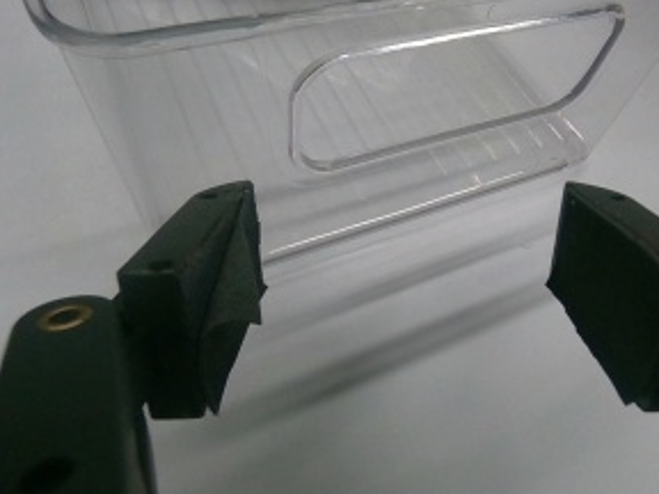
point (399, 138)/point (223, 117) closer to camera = point (223, 117)
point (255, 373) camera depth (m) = 0.133
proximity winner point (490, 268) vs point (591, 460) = point (591, 460)
